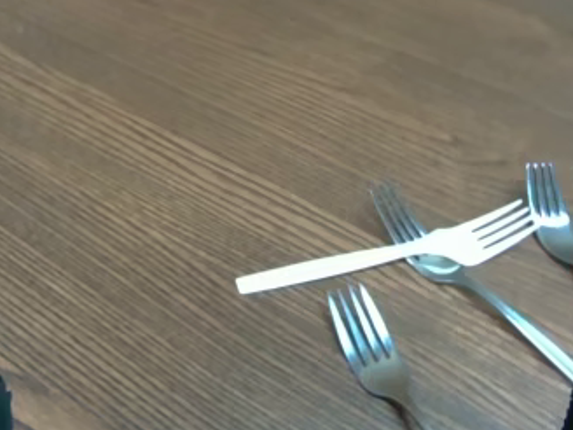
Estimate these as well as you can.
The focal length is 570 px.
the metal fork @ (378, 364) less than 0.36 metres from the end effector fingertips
yes
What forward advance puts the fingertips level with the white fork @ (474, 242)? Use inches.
It's 8.3 inches.
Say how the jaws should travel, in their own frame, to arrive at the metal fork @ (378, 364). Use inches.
Go 1.6 inches to the right, 4.2 inches down and 5.1 inches forward.
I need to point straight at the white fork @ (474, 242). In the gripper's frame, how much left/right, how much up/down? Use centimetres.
The sideways and vertical offset from the gripper's axis to the white fork @ (474, 242) is 10.4 centimetres to the right and 9.0 centimetres down.
